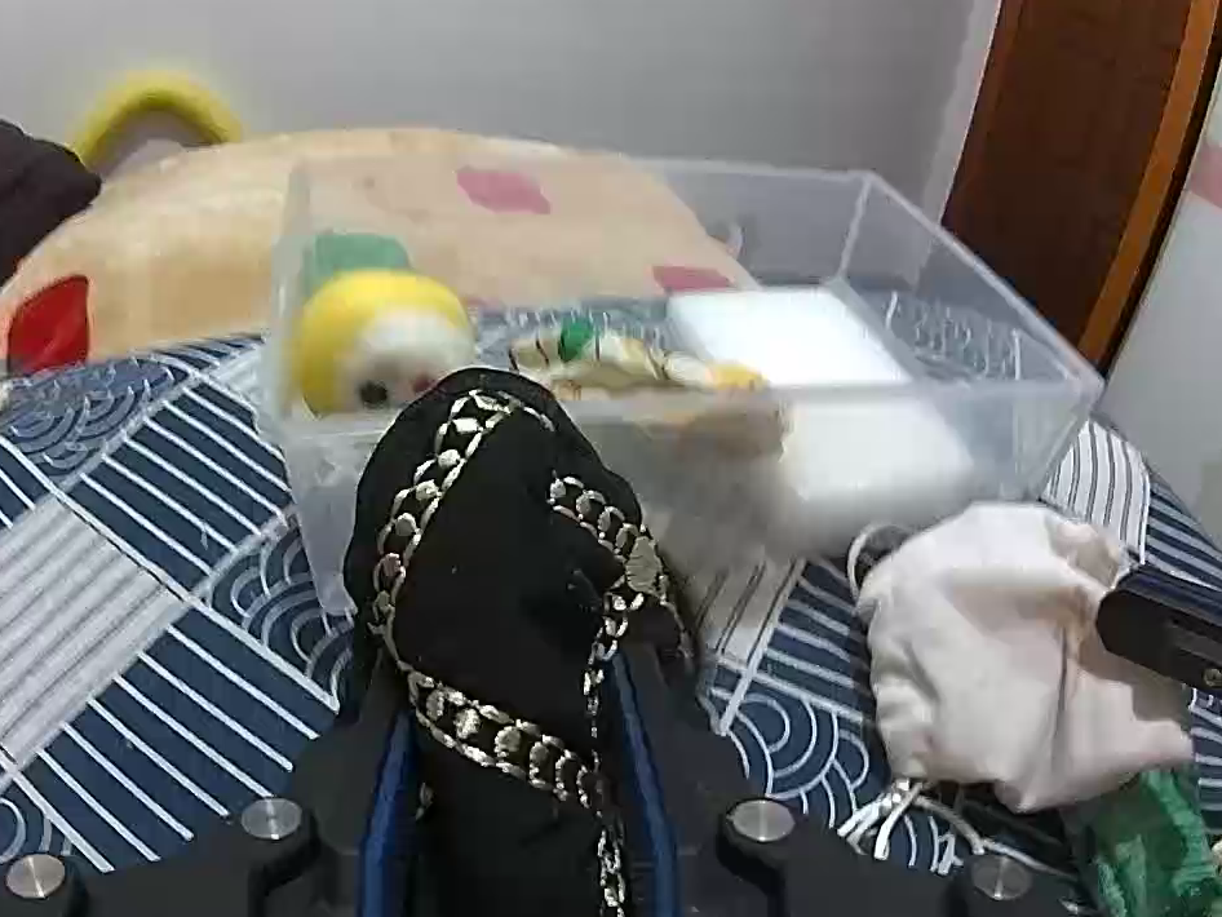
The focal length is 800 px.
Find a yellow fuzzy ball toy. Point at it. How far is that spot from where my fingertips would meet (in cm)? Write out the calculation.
Where the fingertips would meet: at (521, 677), depth ≈ 13.1 cm
Yellow fuzzy ball toy: at (372, 337), depth ≈ 19.2 cm
Ahead = object depth - fingertip depth = 19.2 - 13.1 = 6.1 cm
Right of the fingertips ≈ -3.7 cm
Down from the fingertips ≈ -6.7 cm
Distance = sqrt(ahead^2 + right^2 + down^2) = sqrt(6.1^2 + (-3.7)^2 + (-6.7)^2) = 9.8 cm
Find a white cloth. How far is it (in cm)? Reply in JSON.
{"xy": [996, 682], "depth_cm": 17.5}
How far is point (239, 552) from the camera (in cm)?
23.0
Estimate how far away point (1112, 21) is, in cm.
134.7
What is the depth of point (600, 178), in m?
0.31
